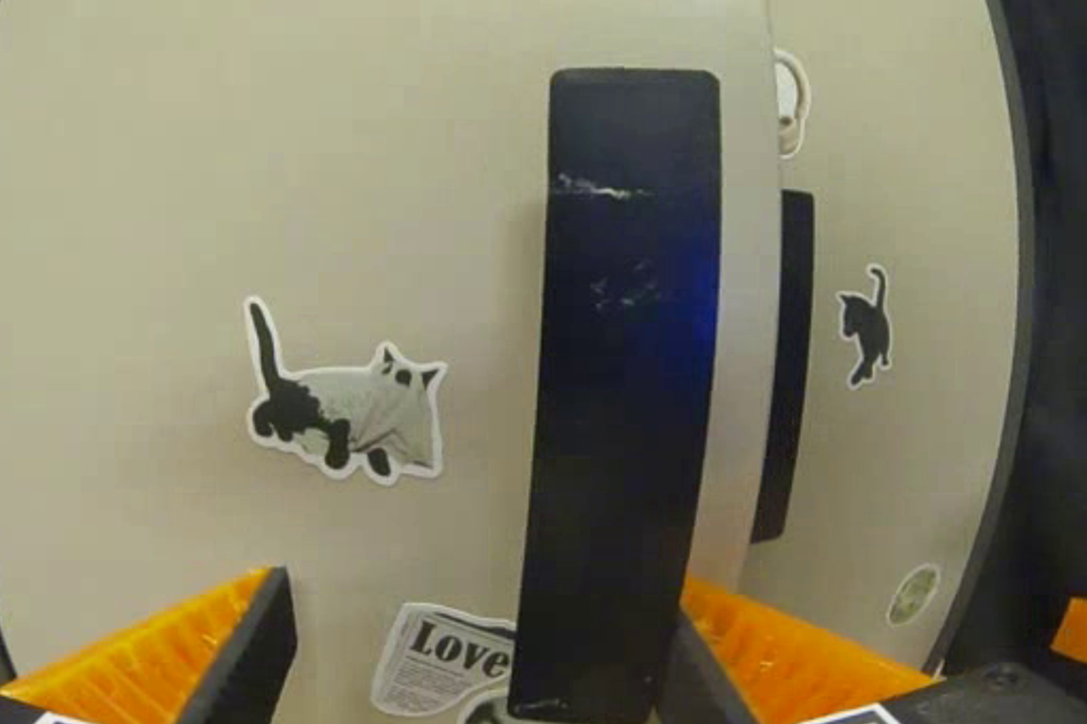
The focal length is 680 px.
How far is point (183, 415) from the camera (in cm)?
15.5
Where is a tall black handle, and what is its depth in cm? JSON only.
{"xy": [620, 398], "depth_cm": 11.2}
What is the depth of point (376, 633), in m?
0.14
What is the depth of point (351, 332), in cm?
14.8
